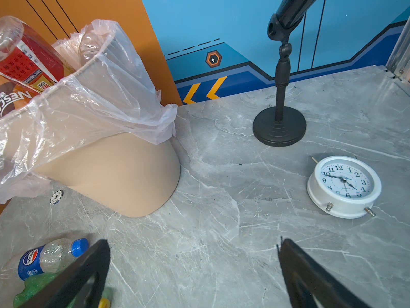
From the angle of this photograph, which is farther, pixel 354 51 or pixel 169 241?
pixel 354 51

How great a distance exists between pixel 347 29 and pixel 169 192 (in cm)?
55.3

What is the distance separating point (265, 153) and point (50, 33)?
0.636 m

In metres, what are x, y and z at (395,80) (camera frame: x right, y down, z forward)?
(0.434, -0.157, 0.422)

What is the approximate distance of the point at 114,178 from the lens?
0.863 feet

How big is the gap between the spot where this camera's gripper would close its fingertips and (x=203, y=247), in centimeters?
24.7

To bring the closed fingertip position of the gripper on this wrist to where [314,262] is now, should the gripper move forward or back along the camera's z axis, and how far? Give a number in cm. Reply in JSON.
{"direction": "back", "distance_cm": 1.8}

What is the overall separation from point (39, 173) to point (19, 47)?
137mm

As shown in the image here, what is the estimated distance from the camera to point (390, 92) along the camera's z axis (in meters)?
0.408

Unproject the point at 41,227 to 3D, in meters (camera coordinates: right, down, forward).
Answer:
(-0.437, 0.182, 0.435)

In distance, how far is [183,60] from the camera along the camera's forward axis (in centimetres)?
48.8

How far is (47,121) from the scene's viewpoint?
15.8cm

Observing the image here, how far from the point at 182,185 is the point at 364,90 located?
47.8cm

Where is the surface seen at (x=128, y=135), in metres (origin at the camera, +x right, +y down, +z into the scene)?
(-0.109, -0.026, 0.239)

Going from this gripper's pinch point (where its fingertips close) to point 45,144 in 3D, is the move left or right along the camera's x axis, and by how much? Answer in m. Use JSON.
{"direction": "left", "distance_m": 0.152}

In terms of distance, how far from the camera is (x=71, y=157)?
0.202m

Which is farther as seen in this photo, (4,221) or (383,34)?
(4,221)

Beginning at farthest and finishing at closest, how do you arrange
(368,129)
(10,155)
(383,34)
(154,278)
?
1. (383,34)
2. (368,129)
3. (154,278)
4. (10,155)

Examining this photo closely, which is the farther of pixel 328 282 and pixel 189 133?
pixel 189 133

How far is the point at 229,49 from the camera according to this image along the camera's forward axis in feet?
1.527

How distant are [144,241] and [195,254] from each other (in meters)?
0.113

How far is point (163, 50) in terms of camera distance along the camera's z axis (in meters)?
0.469

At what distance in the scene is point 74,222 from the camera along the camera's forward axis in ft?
1.370

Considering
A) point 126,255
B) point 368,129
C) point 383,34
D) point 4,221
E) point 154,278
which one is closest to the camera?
point 154,278

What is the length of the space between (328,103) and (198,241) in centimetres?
42.2

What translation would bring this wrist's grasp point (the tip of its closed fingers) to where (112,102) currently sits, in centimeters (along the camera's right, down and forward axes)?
(-10.3, -10.5, 10.1)

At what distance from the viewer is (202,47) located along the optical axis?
1.518 ft
